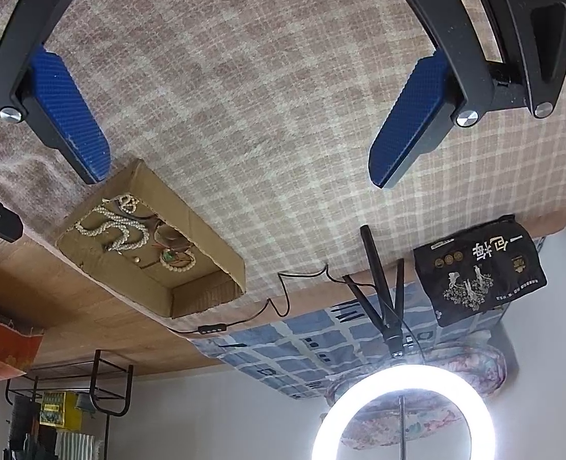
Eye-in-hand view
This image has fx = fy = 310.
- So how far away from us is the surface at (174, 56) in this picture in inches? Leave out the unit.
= 10.4
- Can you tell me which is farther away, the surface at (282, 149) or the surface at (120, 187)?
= surface at (282, 149)
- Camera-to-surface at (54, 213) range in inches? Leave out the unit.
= 14.9
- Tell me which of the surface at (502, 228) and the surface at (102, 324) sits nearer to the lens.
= surface at (502, 228)
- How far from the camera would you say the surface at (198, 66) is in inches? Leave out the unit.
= 10.9
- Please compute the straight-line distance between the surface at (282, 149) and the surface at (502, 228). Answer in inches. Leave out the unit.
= 16.8
